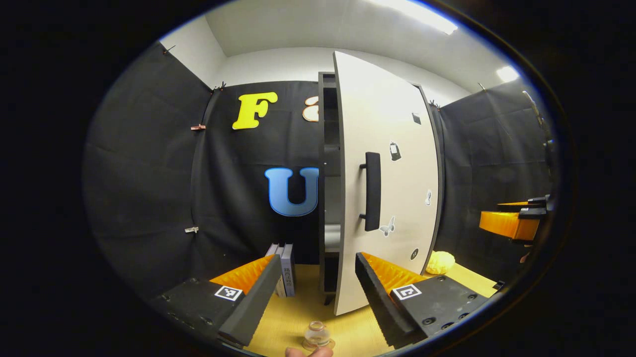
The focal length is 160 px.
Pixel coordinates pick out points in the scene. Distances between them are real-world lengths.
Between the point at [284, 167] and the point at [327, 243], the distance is 0.572 meters.
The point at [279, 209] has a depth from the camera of 0.852 meters.
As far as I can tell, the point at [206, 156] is 0.810 meters from the camera.
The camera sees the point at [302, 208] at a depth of 0.856 meters.
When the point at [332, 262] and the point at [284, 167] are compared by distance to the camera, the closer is the point at [332, 262].
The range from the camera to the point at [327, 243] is 0.422 meters.
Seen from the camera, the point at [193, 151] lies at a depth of 0.754 meters.
